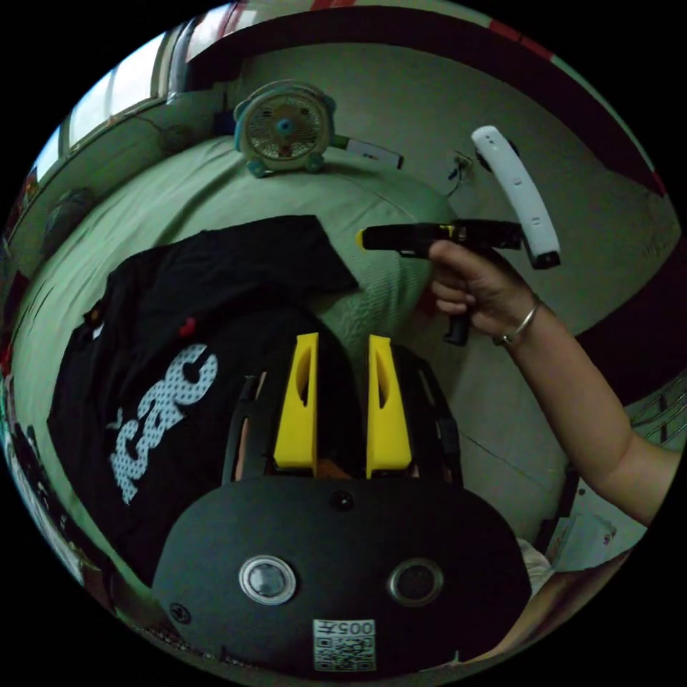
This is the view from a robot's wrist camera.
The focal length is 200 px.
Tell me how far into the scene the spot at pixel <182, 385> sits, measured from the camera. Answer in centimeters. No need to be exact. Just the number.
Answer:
15
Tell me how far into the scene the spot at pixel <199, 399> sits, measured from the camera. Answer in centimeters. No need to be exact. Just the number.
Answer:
15
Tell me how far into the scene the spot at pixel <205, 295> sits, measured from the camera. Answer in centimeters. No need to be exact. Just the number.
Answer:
18
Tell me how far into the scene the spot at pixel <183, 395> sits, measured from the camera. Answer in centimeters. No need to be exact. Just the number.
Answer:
15
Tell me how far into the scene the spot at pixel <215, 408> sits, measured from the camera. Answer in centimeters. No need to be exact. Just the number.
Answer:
15
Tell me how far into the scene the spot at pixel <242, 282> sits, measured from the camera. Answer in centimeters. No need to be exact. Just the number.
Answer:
19
